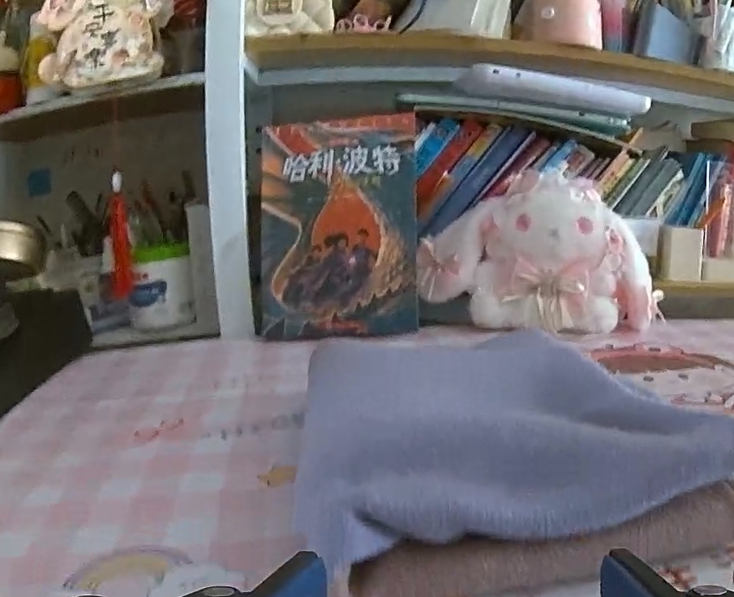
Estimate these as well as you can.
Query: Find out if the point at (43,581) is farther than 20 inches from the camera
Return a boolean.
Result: false
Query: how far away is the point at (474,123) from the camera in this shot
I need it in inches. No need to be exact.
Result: 29 inches
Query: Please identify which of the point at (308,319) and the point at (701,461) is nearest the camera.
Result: the point at (701,461)
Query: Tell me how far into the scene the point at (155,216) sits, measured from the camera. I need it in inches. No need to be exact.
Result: 33 inches
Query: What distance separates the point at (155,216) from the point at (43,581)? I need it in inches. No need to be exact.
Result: 26 inches
